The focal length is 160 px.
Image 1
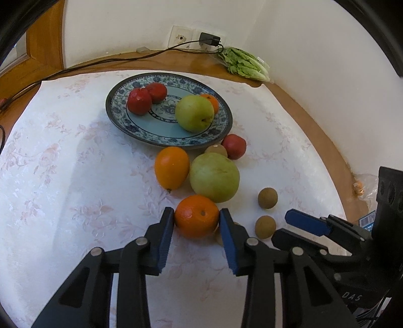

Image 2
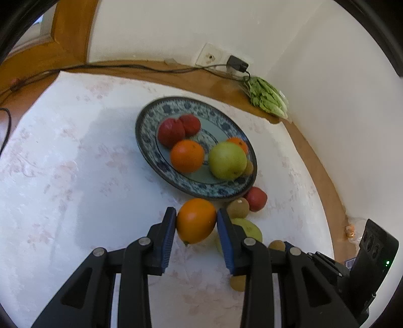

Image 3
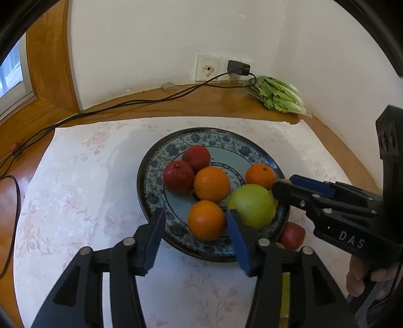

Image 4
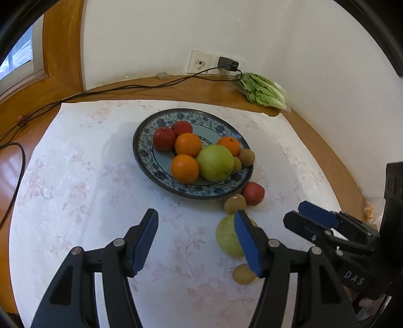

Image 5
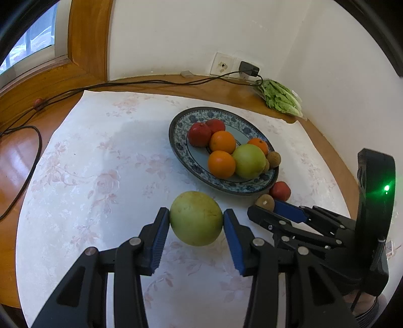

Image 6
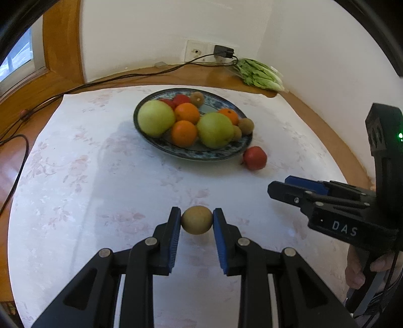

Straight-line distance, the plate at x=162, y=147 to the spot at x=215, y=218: 102 millimeters.
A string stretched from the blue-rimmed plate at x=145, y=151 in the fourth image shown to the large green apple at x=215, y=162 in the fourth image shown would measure 93 millimeters.
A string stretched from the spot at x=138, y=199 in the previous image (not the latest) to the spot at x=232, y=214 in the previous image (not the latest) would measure 99 millimeters.
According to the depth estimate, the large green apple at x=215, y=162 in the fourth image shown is 170 millimeters from the camera.
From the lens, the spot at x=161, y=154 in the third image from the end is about 204 millimeters away.
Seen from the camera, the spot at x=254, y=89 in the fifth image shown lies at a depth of 438 millimeters.
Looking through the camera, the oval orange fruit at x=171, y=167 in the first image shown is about 126 millimeters away.
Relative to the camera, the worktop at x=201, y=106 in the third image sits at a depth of 321 millimeters.
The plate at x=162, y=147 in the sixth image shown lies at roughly 171 millimeters from the camera.
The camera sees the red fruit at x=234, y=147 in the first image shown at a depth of 168 millimeters.
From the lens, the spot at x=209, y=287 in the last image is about 108 millimeters away.
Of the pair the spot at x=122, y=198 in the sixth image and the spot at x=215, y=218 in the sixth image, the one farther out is the spot at x=122, y=198 in the sixth image.
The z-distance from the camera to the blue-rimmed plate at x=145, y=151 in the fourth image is 197 millimeters.
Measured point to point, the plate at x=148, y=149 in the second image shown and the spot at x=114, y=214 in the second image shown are 78 millimeters apart.
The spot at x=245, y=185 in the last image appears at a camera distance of 180 millimeters.
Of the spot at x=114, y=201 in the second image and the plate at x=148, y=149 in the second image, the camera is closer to the spot at x=114, y=201 in the second image.
